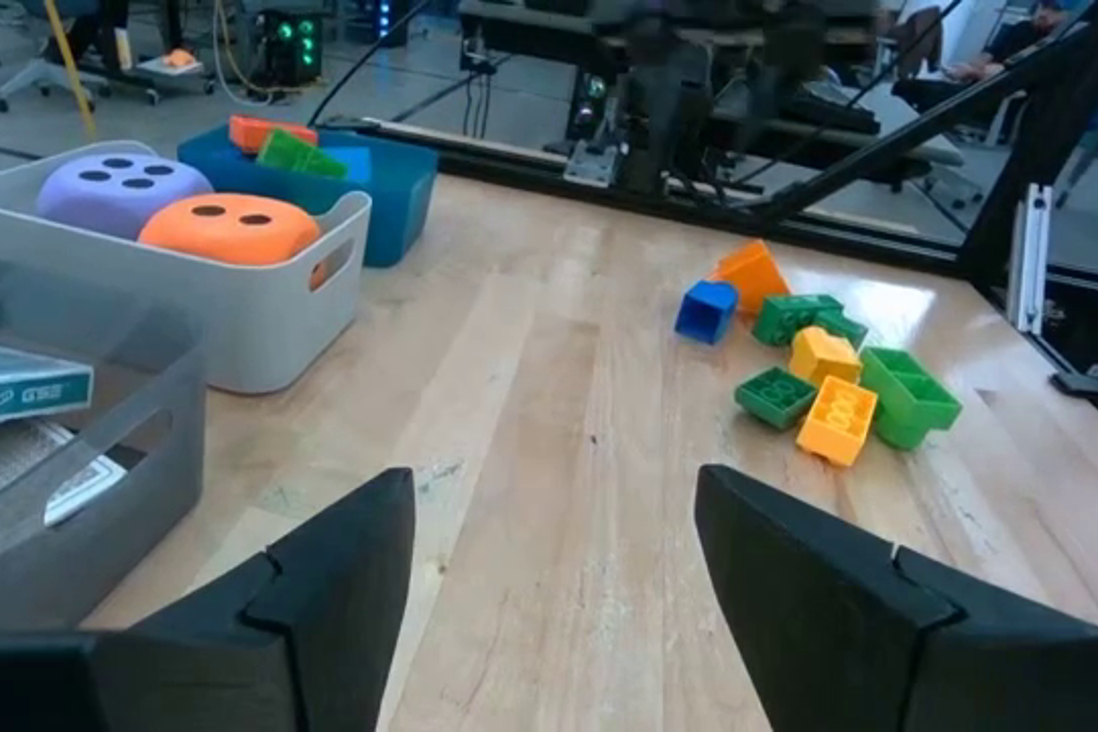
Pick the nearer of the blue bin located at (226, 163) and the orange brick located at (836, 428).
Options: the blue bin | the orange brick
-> the orange brick
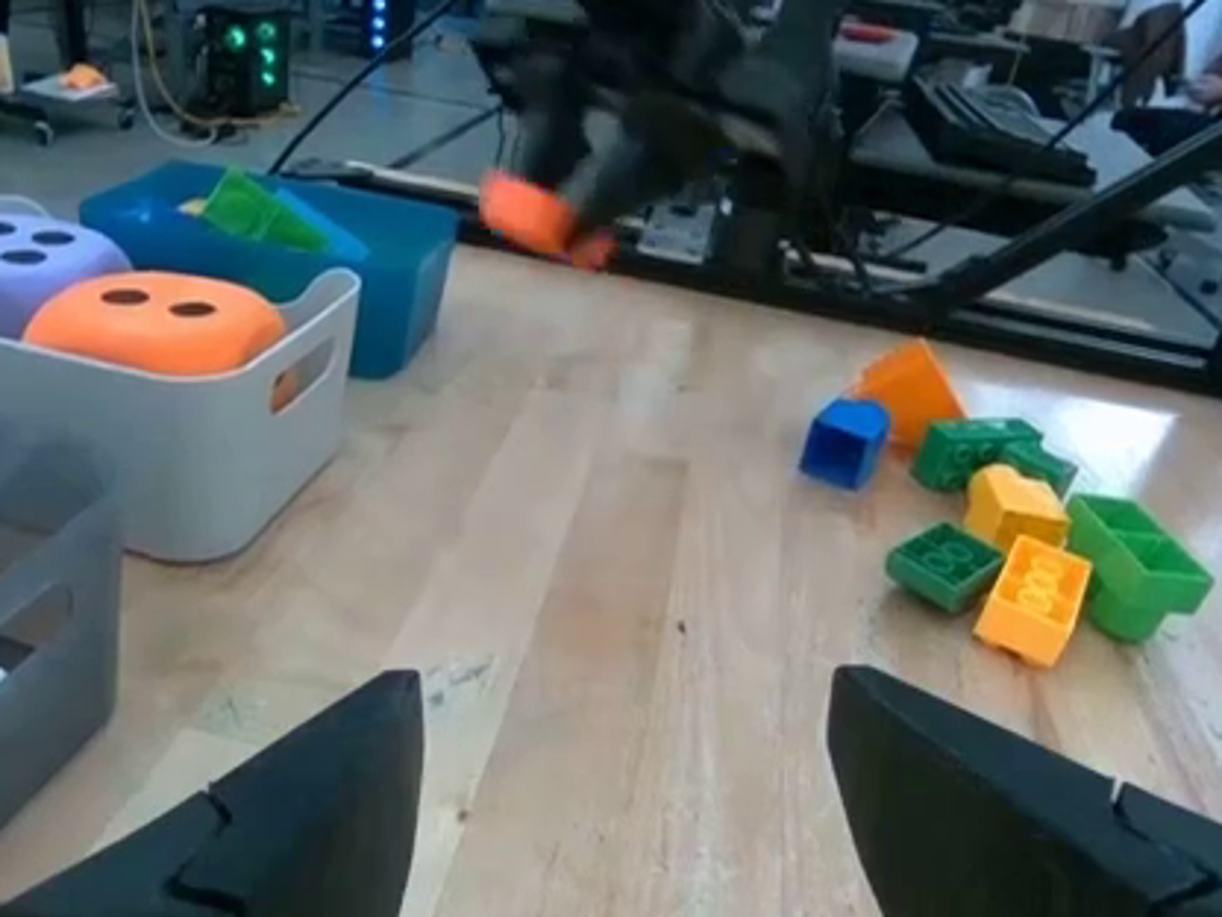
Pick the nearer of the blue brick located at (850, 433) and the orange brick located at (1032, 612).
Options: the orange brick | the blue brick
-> the orange brick
